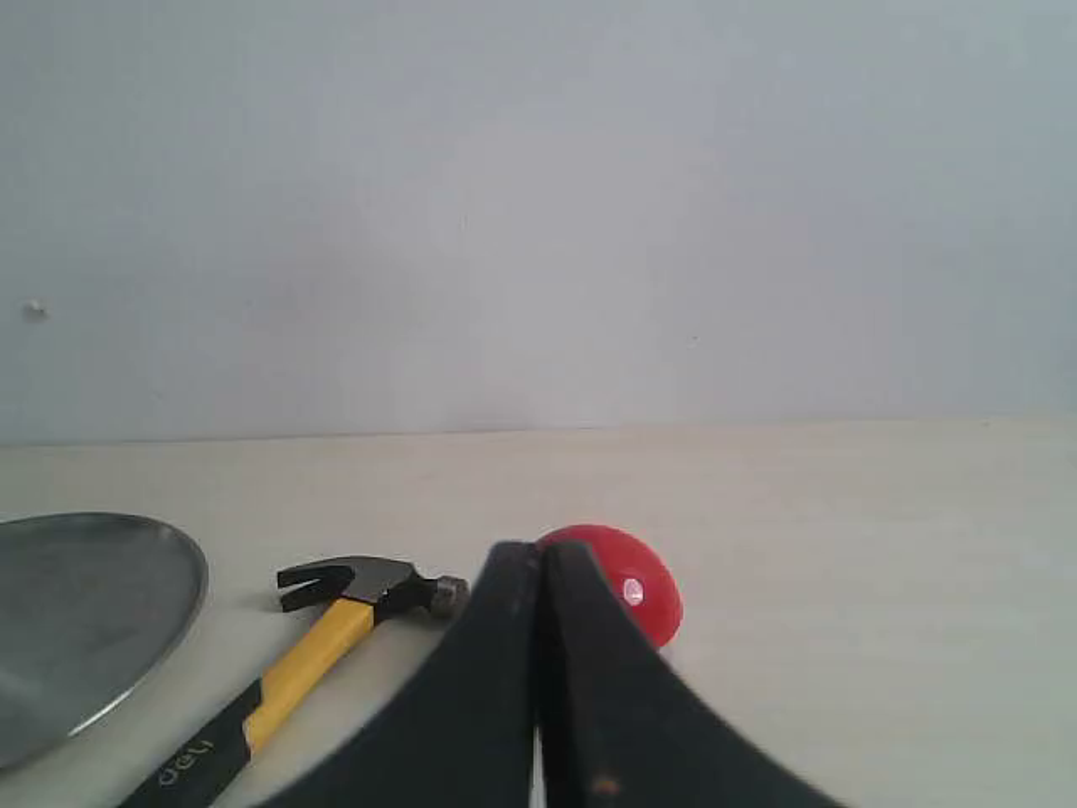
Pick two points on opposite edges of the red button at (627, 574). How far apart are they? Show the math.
Physical size ≈ 6.7 cm
Edges: (572, 526), (681, 622)
Apparent size = √((681 − 572)² + (622 − 526)²) = 145 px
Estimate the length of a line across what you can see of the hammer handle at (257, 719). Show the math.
Physical size ≈ 2.3 cm
Edges: (237, 698), (271, 734)
Apparent size = √((271 − 237)² + (734 − 698)²) = 50 px
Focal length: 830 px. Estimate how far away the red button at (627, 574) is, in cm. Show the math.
Depth = focal length × physical size / apparent size = 830 × 6.7 / 145 = 38.4 cm
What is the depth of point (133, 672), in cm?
42.5
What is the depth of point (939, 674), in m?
0.411
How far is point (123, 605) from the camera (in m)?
0.481
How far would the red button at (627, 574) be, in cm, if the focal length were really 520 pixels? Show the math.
Depth = focal length × physical size / apparent size = 520 × 6.7 / 145 = 24.0 cm
